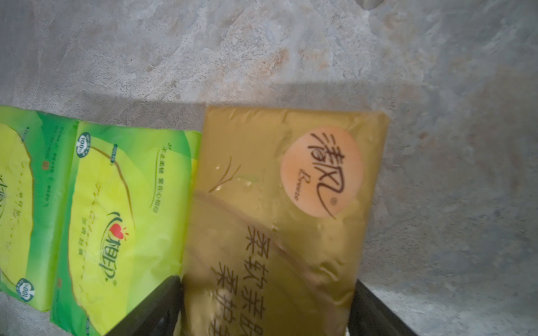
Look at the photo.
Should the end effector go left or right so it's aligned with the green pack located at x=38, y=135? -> left
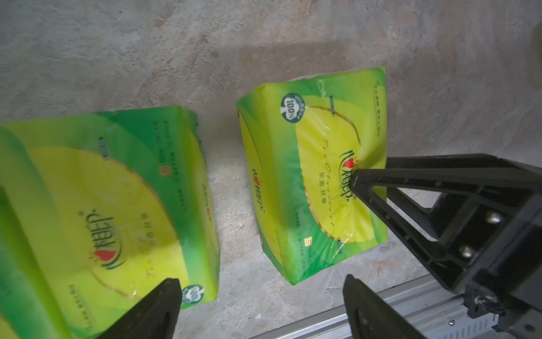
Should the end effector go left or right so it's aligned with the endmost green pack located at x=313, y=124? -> right
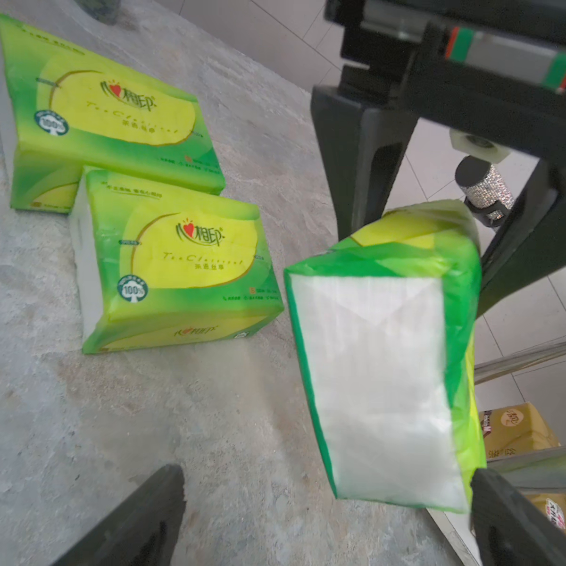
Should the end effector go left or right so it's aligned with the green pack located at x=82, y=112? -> left
